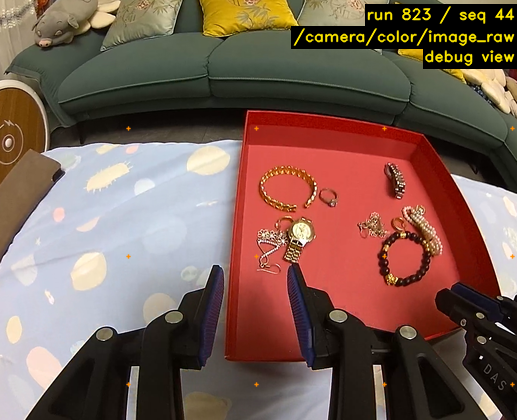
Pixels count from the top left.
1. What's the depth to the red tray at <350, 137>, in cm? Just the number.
27.1
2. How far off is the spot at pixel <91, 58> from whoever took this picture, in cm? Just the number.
75.7
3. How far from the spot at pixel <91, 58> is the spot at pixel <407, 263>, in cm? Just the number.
137.6
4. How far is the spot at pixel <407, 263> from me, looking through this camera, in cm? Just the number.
19.4
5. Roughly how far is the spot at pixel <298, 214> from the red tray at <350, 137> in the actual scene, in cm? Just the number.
13.1
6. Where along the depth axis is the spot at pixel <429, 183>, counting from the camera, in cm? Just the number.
24.6
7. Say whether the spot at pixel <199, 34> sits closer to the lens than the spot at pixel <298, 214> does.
No.
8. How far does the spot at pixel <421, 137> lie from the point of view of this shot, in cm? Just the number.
25.4
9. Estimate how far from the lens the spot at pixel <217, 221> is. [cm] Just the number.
21.9
